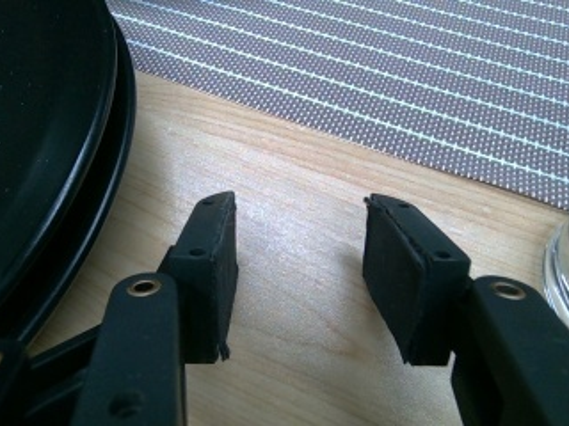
Distance of the spot at pixel x=532, y=82 from the lens? Roughly is fine. Use a full sentence.
The estimated depth of the spot at pixel x=532, y=82 from the camera is 155 millimetres.
I'm wondering how far the spot at pixel x=539, y=112 is from the spot at pixel x=40, y=43. Roughly is fine. Use a full sentence.
A string stretched from the spot at pixel x=40, y=43 to the spot at pixel x=539, y=112 would measure 173 millimetres.
What is the depth value of the spot at pixel x=425, y=89? Roughly is fine. Use a full sentence.
The spot at pixel x=425, y=89 has a depth from the camera of 151 millimetres.
From where this photo was taken, how far away is the spot at pixel x=9, y=144? Roughly is fine. Use a full sentence.
The distance from the camera to the spot at pixel x=9, y=144 is 100 millimetres.
how far between the spot at pixel x=48, y=190 and the spot at pixel x=425, y=89
Roughly is fine. Use a full sentence.
The distance of the spot at pixel x=48, y=190 from the spot at pixel x=425, y=89 is about 133 millimetres.
